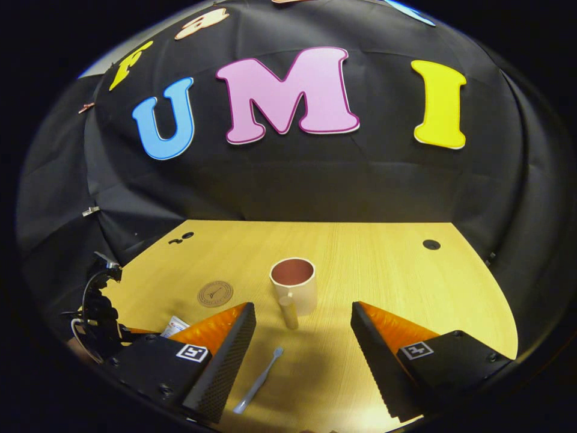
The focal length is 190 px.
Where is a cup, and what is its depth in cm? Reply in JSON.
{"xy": [292, 272], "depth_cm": 33.7}
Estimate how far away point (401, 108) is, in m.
0.358
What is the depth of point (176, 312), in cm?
31.5
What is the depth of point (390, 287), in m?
0.337
